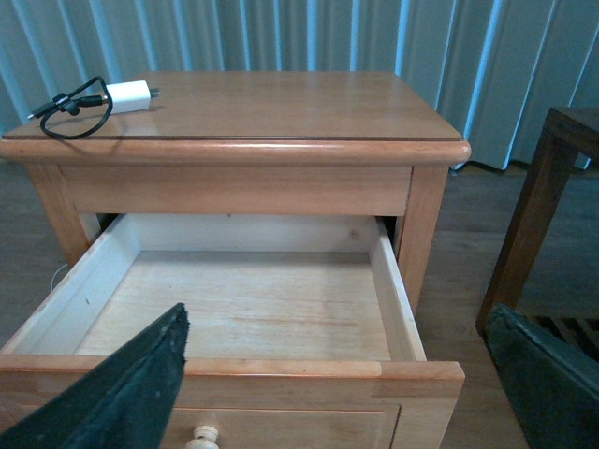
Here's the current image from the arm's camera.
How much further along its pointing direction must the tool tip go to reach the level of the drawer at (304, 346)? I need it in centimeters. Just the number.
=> 20.7
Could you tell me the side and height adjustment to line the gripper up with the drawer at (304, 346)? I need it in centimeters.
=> left: 0.4, down: 24.0
